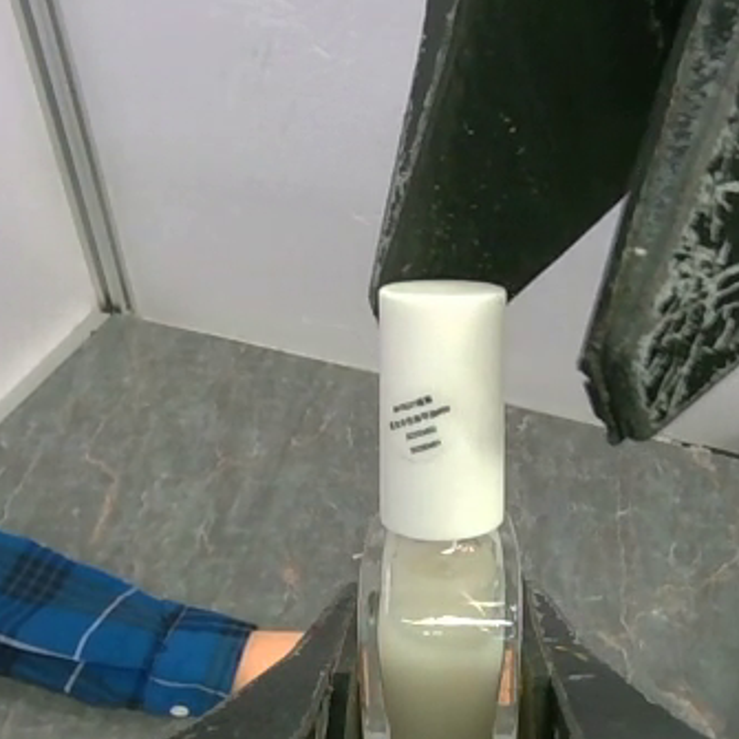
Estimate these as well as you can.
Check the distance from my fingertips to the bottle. ~4.4cm
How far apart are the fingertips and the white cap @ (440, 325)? ~6.4cm
